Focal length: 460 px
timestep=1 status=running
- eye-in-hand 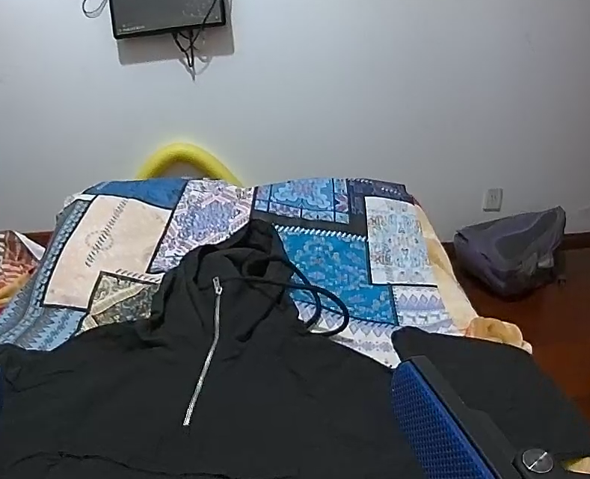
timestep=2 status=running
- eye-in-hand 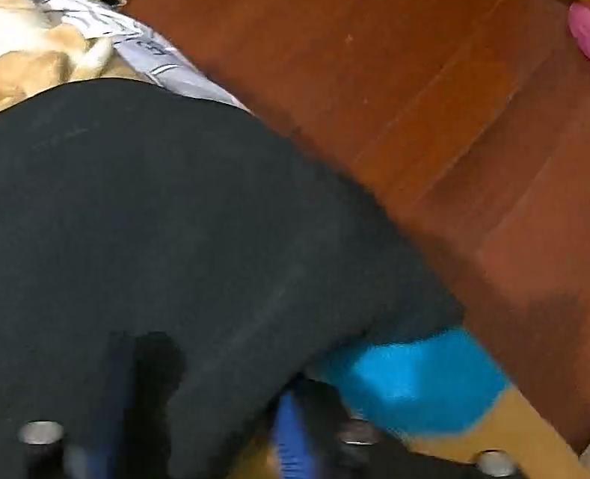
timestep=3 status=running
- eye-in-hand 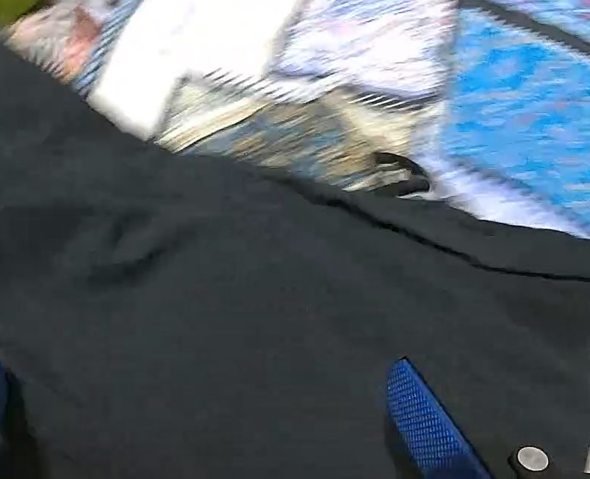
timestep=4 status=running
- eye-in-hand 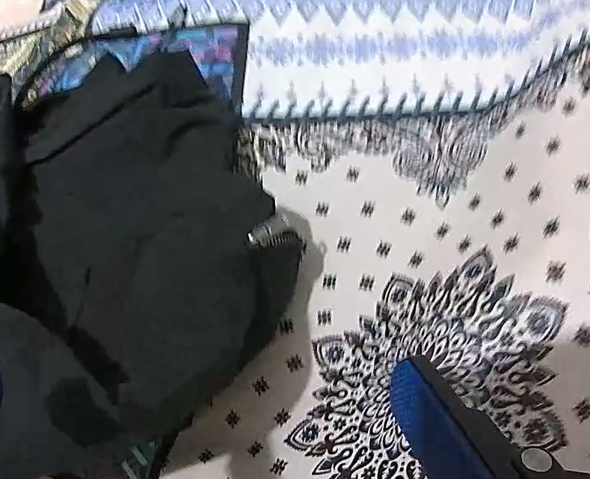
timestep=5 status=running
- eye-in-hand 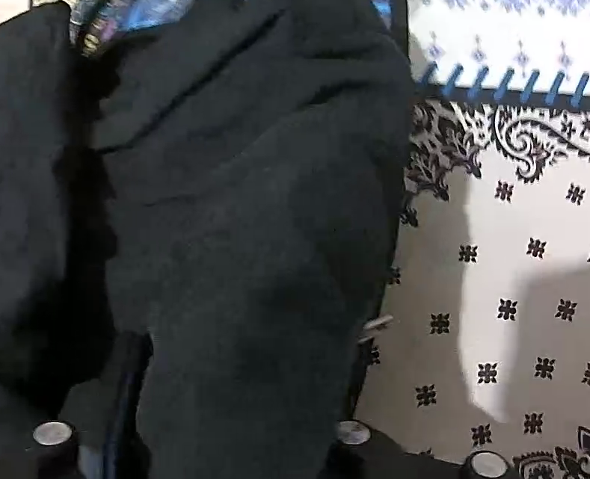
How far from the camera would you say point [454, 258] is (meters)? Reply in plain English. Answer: About 0.14 metres.
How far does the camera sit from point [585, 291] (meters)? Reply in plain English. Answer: Maybe 0.12 metres.
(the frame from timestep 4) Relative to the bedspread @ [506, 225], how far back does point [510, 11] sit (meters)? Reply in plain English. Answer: Looks like 0.07 metres.
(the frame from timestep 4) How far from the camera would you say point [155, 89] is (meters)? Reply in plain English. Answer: About 0.23 metres from the camera.
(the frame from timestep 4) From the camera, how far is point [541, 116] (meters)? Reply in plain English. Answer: Approximately 0.16 metres.
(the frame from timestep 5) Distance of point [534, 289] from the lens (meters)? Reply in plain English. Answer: Its depth is about 0.13 metres.
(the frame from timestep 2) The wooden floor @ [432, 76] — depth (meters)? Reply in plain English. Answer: Estimated at 0.73 metres.
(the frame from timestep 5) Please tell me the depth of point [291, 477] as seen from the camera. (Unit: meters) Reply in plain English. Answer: Roughly 0.08 metres.
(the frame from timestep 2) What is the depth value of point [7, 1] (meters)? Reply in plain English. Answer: Close to 0.36 metres.
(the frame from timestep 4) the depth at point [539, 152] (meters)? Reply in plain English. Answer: Looks like 0.16 metres.
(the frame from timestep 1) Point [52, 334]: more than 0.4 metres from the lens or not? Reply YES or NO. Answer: YES
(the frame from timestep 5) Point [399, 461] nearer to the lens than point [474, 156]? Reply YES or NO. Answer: YES
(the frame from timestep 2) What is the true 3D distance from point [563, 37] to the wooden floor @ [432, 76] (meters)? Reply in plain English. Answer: Just about 0.29 metres.
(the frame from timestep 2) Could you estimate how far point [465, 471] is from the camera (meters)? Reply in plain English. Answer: Close to 0.07 metres.
